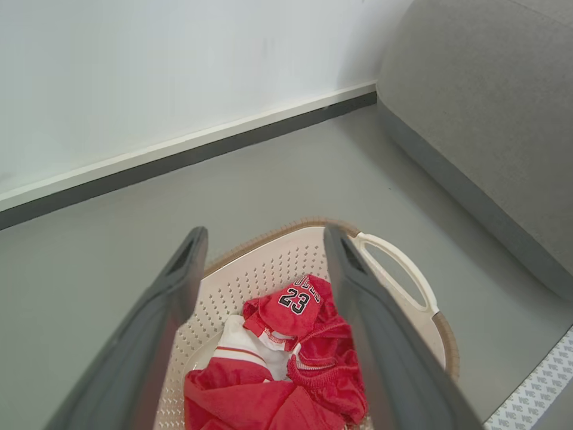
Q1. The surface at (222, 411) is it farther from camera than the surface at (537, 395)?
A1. No.

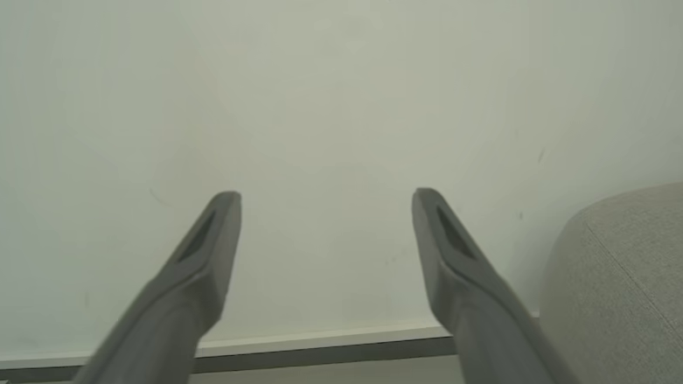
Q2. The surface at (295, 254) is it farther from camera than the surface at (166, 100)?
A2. Yes.

